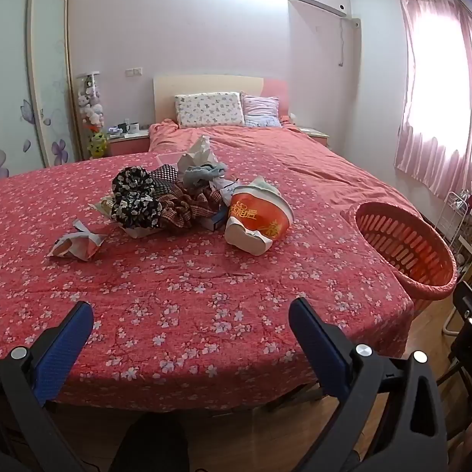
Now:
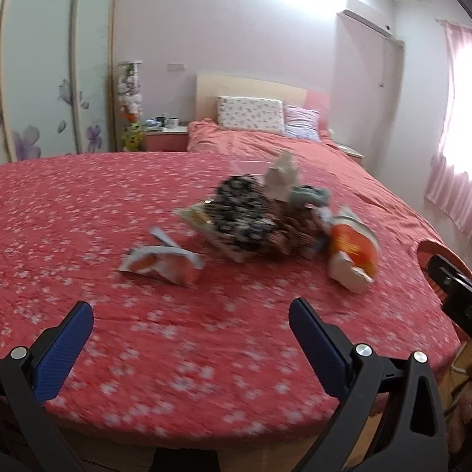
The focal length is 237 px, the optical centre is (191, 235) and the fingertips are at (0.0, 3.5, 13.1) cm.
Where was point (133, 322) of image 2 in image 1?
[52, 292]
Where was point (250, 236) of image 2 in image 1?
[129, 212]
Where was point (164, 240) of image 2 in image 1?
[79, 228]
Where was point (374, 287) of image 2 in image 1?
[285, 249]
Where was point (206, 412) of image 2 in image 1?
[91, 356]
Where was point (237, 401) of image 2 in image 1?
[117, 349]
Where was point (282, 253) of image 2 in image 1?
[177, 227]
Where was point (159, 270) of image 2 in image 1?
[72, 251]
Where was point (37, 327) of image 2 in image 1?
out of view
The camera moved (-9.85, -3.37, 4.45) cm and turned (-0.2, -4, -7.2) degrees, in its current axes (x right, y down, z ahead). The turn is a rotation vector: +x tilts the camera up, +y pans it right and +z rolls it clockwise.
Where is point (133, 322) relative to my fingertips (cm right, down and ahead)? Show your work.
Match in image 1: (52, 292)
Lens distortion: too large to triangulate
Depth by eye ≈ 20.1 cm
Right of the camera ≈ -5.3 cm
Down from the camera ≈ 8.0 cm
Offset = (right, down, depth) - fingertips = (-5.3, 8.0, 20.1) - (0.0, 3.5, 13.1) = (-5.3, 4.5, 7.0) cm
Between the fingers? no
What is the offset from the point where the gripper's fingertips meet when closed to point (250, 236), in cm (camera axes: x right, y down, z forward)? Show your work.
Match in image 1: (129, 212)
Lens distortion: small
Corrected for the turn = (129, 212) rotated by (0.2, 4, 7.2) degrees = (150, 205)
Parallax in x = 150 - 250 = -100 px
Pixels from centre = 150 - 191 = -41 px
Depth = (focal length · move right - pixels from centre · move ahead) / parallax = (237 · (-9.85) - (-41) · 4.45) / (-100) = (-2334.45 - (-182.45)) / (-100) = -2152 / (-100) = 21.5 cm
Right of the camera = (x - centre x) · depth / focal length = (250 - 191) · 21.5 / 237 = 5.4 cm
Down from the camera = (y - centre y) · depth / focal length = (236 - 235) · 21.5 / 237 = 0.1 cm
Offset = (right, down, depth) - fingertips = (5.4, 0.1, 21.5) - (0.0, 3.5, 13.1) = (5.4, -3.4, 8.4) cm
Between the fingers? no
